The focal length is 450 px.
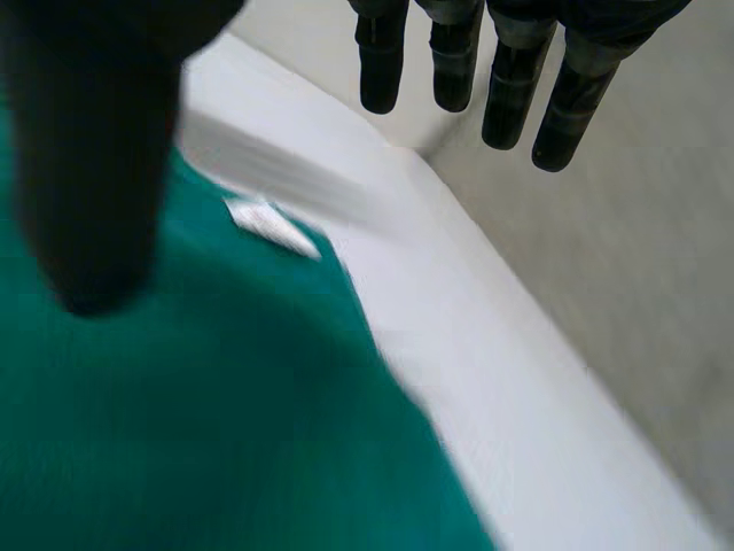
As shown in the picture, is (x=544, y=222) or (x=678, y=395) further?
(x=544, y=222)

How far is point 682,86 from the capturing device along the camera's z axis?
1.943 feet

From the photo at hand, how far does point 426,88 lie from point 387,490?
74.1cm

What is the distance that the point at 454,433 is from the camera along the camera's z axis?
28.2 cm

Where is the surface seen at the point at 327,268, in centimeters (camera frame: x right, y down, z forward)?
(-2.6, -0.3, 32.6)

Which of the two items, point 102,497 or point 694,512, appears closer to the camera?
point 102,497

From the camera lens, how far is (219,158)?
34.3 cm

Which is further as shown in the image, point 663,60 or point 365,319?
point 663,60

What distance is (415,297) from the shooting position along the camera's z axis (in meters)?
0.39

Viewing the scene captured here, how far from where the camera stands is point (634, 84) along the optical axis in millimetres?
637

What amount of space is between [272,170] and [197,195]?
0.11 metres

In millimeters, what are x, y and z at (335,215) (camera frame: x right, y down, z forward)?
(-25, -50, 404)

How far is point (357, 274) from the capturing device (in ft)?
1.14

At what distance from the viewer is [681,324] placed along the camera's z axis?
0.54 meters

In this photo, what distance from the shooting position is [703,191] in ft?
1.81

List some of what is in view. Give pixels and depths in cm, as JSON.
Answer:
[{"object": "green towel", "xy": [173, 437], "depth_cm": 16.8}]

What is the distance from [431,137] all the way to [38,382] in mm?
838

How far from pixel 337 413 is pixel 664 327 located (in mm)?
503
